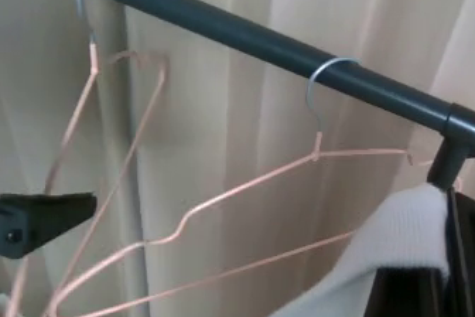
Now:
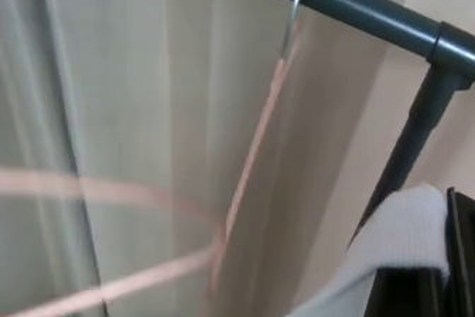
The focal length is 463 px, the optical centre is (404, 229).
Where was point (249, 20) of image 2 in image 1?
[298, 91]
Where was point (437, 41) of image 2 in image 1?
[448, 119]
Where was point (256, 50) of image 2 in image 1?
[303, 116]
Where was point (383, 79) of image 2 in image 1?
[414, 142]
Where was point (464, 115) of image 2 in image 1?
out of view
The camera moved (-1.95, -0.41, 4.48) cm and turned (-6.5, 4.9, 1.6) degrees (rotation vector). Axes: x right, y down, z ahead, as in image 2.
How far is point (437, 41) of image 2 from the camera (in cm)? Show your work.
Match in image 1: (448, 119)
Lens distortion: small
With the camera's turn undone = (448, 119) rotated by (6.5, -4.9, -1.6) degrees = (405, 62)
Shift in x = 405 - 437 = -32 px
Pixels from centre = 405 - 404 = 1 px
Depth = (focal length * move right - pixels from centre * move ahead) / shift = (463 * (-1.95) - 1 * 4.48) / (-32) = (-902.85 - 4.48) / (-32) = -907.33 / (-32) = 28.4 cm
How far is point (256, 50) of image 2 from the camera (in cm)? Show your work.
Match in image 1: (303, 116)
Lens distortion: small
With the camera's turn undone = (303, 116) rotated by (6.5, -4.9, -1.6) degrees = (252, 59)
Shift in y = 59 - 50 = 9 px, too small to triangulate
Depth by eye: about 59.4 cm
